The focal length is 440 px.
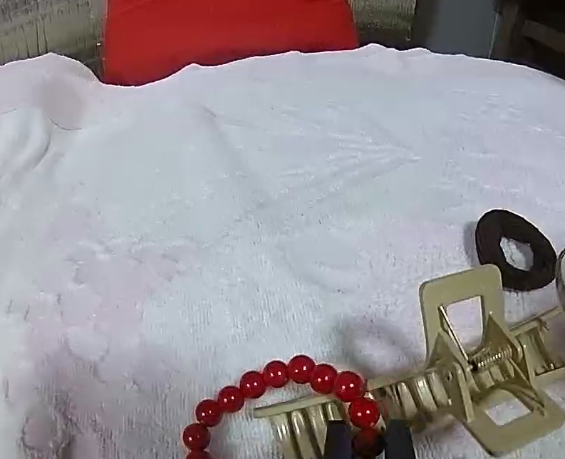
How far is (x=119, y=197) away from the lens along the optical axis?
0.871ft

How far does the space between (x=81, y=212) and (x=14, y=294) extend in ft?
0.241

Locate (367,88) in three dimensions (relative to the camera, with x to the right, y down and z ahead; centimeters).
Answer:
(7.5, -13.8, 39.9)

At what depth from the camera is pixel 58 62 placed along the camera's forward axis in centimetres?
48.5

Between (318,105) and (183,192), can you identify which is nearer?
(183,192)

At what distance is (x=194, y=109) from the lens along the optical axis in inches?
14.85

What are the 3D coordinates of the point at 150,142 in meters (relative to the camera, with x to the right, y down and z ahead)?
(-0.105, -0.071, 0.333)

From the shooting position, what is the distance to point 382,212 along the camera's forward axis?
0.727 feet

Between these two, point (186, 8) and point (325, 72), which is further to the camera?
point (186, 8)

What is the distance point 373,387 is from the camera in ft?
0.426

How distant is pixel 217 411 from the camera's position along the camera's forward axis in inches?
5.36

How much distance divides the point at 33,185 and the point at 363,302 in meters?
0.279

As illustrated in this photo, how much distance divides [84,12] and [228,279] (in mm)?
822

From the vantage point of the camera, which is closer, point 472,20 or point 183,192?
point 183,192

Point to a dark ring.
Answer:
(515,249)

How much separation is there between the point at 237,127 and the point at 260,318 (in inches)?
7.90

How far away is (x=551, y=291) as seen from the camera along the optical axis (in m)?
0.173

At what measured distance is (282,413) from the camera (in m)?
0.130
